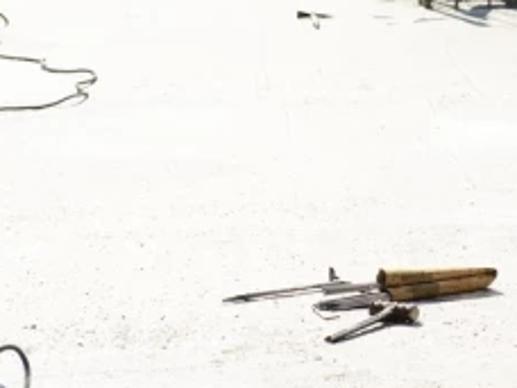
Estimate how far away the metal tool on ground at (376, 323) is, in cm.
530.5
